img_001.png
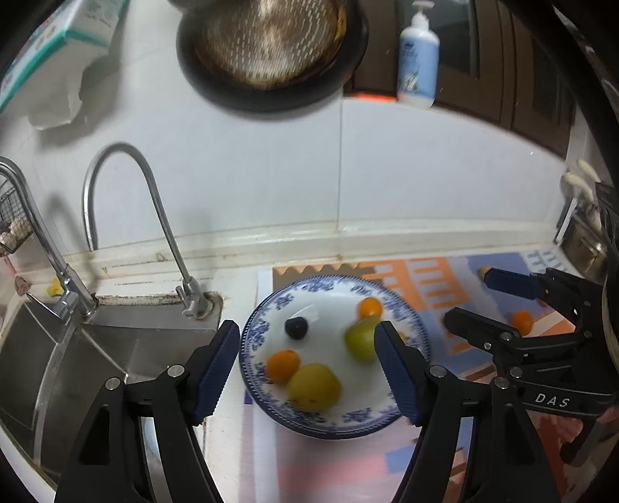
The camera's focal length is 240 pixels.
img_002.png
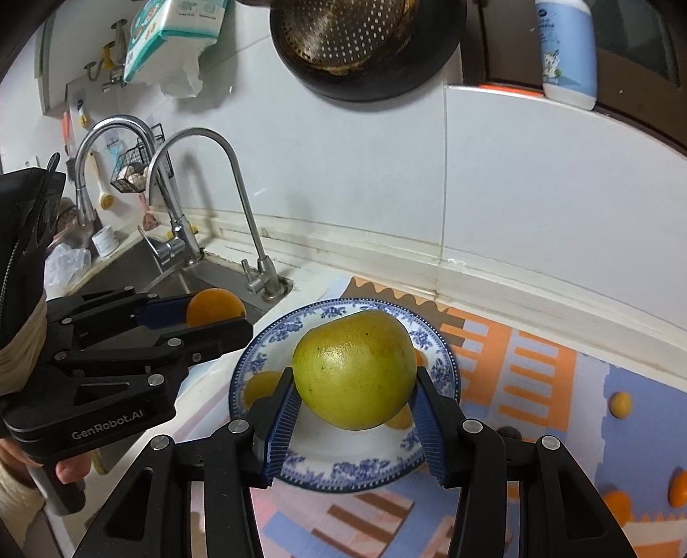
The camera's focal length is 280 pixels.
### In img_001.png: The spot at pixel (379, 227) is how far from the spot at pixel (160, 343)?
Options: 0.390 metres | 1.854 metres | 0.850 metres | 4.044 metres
0.390 metres

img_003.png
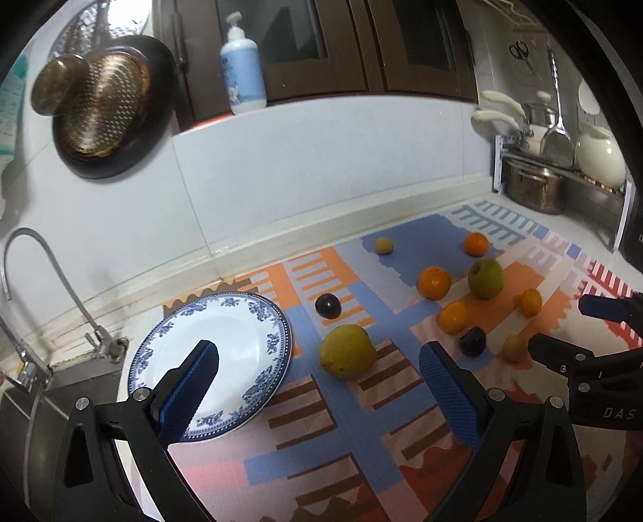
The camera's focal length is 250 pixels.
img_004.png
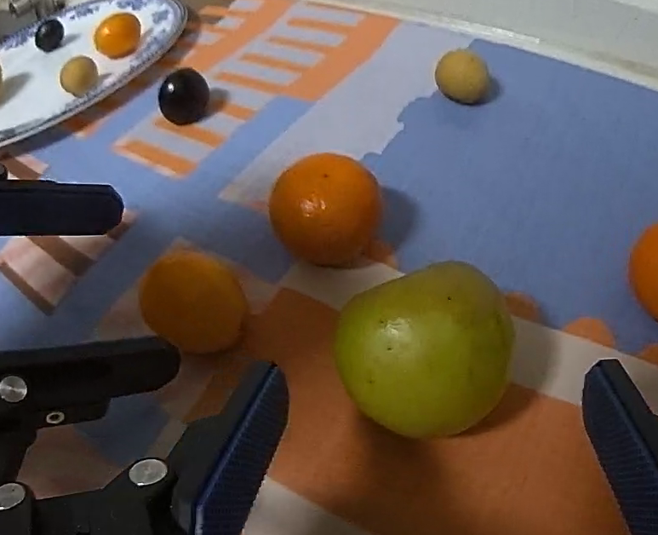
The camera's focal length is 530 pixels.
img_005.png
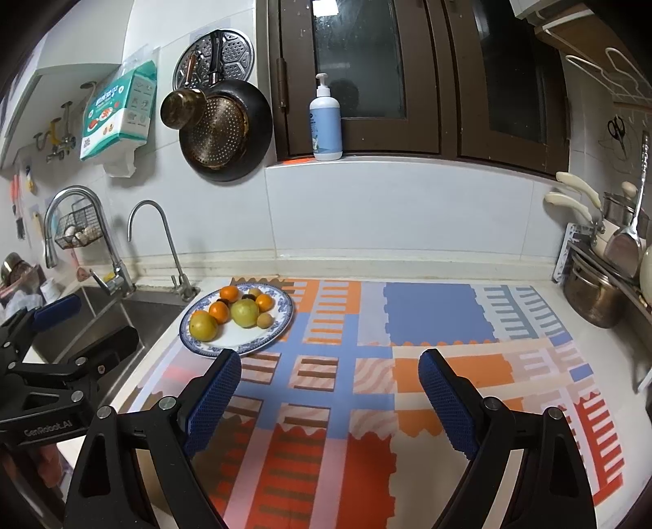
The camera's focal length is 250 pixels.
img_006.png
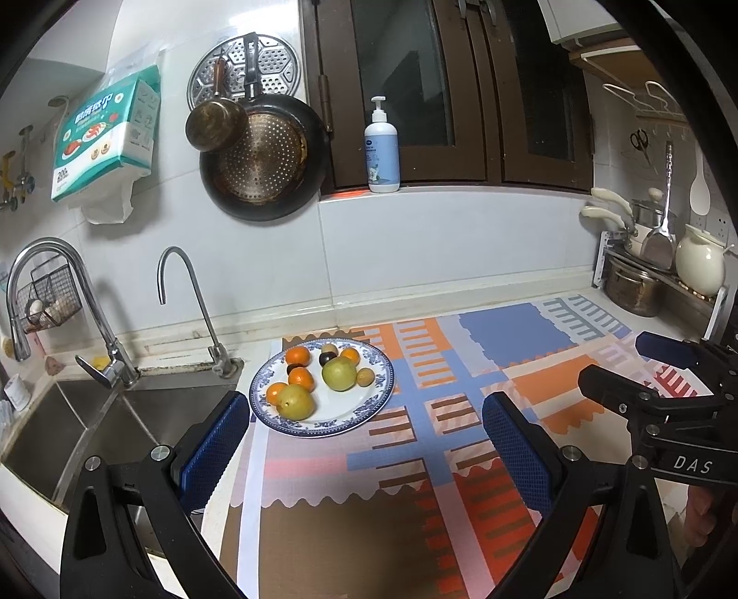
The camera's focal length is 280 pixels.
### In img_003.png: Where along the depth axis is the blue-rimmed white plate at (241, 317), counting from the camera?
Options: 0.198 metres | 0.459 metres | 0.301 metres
0.301 metres

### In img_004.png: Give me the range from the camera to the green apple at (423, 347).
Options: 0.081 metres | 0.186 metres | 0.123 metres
0.123 metres

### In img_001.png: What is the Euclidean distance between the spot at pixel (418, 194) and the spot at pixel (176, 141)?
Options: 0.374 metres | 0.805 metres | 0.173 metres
0.374 metres

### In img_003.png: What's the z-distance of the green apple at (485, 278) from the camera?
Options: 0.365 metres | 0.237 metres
0.237 metres

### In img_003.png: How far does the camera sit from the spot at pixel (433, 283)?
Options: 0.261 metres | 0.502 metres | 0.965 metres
0.261 metres

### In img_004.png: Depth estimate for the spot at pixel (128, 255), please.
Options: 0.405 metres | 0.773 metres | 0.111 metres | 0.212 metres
0.212 metres

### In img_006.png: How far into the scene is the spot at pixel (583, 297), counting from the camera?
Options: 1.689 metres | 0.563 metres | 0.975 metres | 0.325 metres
0.563 metres

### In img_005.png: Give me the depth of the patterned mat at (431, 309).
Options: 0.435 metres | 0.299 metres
0.435 metres

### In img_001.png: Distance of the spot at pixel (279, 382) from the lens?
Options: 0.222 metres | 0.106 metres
0.222 metres

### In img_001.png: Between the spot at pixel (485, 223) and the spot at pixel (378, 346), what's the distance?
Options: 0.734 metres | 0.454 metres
0.454 metres

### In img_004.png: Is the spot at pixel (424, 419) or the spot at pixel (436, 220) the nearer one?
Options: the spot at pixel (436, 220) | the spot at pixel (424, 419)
the spot at pixel (424, 419)

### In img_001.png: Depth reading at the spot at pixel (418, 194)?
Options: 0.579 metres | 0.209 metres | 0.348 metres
0.348 metres

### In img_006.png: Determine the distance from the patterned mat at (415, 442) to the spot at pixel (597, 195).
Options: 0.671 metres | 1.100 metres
0.671 metres

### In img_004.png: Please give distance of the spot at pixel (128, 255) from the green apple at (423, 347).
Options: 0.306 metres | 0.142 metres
0.142 metres

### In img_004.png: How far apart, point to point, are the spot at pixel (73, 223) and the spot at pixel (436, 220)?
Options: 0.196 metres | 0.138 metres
0.138 metres

